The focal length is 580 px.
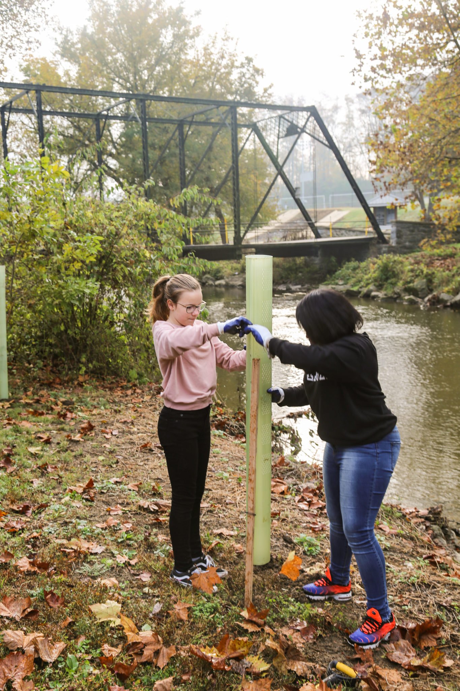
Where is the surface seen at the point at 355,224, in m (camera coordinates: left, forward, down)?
(-9.33, 43.25, -8.99)

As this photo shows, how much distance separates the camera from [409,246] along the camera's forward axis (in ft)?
90.5

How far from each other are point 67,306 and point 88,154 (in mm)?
2168

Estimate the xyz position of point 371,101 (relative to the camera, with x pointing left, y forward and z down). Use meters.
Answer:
(-3.59, 14.73, -6.16)

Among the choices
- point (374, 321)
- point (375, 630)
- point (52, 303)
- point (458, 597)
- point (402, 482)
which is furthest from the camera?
point (374, 321)

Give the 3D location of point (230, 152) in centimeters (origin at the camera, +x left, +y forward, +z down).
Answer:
(-4, 3047, -1007)

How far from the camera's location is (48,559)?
10.4 ft

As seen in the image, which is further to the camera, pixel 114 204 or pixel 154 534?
pixel 114 204

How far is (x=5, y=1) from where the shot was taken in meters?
26.0

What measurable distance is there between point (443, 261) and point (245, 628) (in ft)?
73.3

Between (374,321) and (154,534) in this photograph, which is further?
(374,321)

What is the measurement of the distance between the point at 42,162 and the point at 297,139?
1717cm

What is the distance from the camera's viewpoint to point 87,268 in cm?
766

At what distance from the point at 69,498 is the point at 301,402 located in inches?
76.7

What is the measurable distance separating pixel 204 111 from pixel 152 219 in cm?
1305

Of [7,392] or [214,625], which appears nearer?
[214,625]

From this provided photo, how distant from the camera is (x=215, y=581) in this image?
3.06 m

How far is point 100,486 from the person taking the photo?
4.38m

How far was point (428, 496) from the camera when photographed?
18.4 ft

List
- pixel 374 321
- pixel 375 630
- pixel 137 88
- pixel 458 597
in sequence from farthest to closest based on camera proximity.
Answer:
pixel 137 88
pixel 374 321
pixel 458 597
pixel 375 630

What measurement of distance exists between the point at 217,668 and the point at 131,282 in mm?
6137

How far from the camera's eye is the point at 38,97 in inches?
667

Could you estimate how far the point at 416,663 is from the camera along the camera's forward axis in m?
2.51
